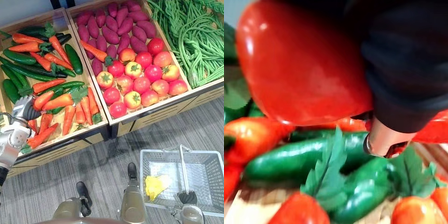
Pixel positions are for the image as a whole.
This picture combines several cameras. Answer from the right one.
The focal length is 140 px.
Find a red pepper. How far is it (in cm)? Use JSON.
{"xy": [297, 65], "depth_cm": 5.9}
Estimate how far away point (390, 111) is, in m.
0.07
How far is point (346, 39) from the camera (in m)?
0.06
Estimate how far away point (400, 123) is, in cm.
7.8
